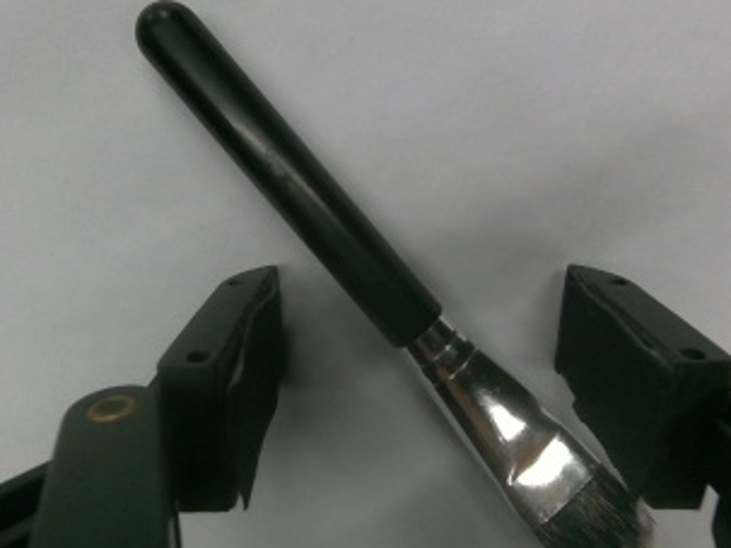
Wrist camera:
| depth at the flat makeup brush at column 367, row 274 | 8 cm |
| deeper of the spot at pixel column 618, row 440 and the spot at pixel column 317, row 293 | the spot at pixel column 317, row 293 |
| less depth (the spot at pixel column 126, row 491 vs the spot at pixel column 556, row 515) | the spot at pixel column 126, row 491 |
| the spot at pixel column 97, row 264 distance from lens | 11 cm |
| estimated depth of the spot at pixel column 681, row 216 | 10 cm |
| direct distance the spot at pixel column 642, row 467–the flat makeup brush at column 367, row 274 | 5 cm |
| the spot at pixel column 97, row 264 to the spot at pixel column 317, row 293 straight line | 4 cm |
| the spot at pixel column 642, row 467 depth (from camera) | 7 cm |
